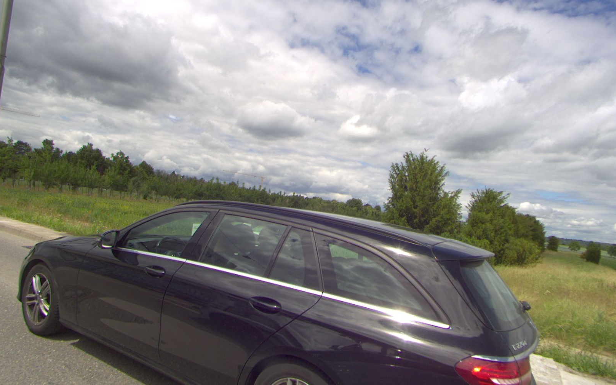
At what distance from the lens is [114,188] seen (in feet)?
207

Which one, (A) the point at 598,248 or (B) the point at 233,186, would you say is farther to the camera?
(B) the point at 233,186

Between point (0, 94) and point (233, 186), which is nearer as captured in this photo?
point (0, 94)

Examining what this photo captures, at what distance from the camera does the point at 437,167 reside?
15627 mm

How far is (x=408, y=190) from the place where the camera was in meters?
16.4

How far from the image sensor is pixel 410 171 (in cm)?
1540

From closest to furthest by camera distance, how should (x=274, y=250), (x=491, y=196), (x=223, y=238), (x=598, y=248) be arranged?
(x=223, y=238) < (x=274, y=250) < (x=491, y=196) < (x=598, y=248)

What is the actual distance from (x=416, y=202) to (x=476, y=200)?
55.1 ft

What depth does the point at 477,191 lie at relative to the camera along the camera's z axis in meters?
29.4

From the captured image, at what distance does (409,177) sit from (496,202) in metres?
16.7

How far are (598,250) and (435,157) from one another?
5210 centimetres

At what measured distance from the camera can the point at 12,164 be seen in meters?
48.7

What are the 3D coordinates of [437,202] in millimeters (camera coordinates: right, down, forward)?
(5557, 423, 16329)

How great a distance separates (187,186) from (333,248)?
72665 mm

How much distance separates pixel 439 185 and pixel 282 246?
13.2m

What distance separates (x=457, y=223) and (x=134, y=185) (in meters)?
60.3

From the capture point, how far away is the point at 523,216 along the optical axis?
1873 inches

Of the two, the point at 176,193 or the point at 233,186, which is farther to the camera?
the point at 233,186

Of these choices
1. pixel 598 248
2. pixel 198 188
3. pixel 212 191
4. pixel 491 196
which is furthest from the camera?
pixel 212 191

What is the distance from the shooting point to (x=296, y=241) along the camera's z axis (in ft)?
8.32

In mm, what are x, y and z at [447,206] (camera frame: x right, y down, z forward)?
(5833, 557, 15924)

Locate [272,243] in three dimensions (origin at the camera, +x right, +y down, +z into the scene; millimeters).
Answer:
(-334, 464, 3587)

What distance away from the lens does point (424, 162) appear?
53.3ft
